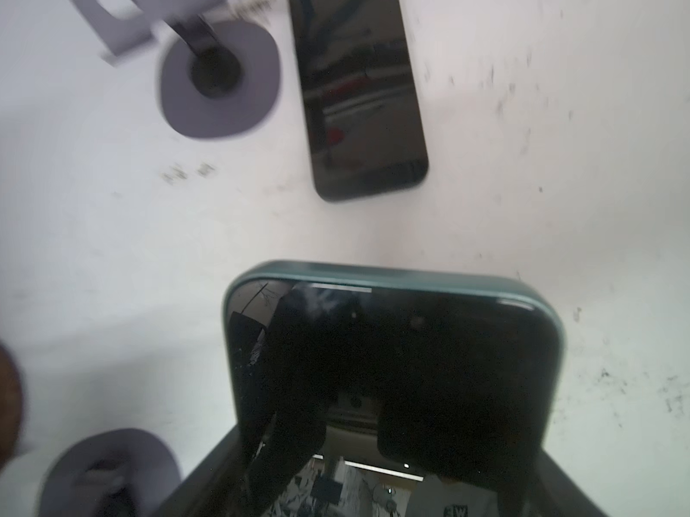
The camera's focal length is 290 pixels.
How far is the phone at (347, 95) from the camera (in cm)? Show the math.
True size ≈ 7.1 cm
Edge pixels: (303, 101), (415, 86)
Apparent size = √((415 − 303)² + (101 − 86)²) = 113 px
Distance from the camera = focal length × true size ÷ apparent size = 290 × 7.1 ÷ 113 = 18.2 cm
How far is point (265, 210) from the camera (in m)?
0.182
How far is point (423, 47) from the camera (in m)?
0.194
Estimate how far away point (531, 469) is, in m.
0.066
